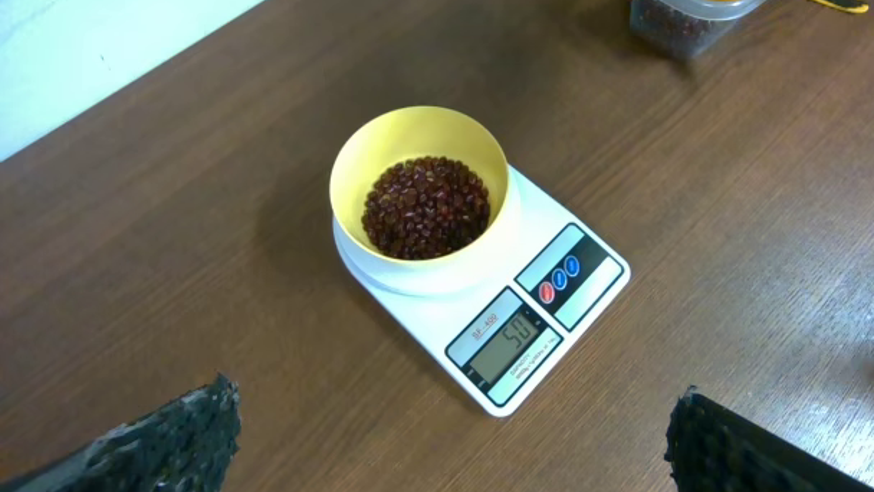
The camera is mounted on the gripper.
**Question:** Tell me how much farther the gripper must advance to line up with the white scale @ 554,295. [millimeters] No need to be exact.
**Answer:** 223

**Question:** On which side, left or right, of the fingers is the white scale @ 554,295?
**Answer:** right

**Question:** how far is the pale-yellow bowl @ 419,180 off the gripper centerline, left or right in millimeters? No need to be exact. Count right as positive.
**Answer:** -31

**Question:** From the fingertips, how far forward (along the gripper axis) is the pale-yellow bowl @ 419,180 in millimeters? No need to be exact.
**Answer:** 270

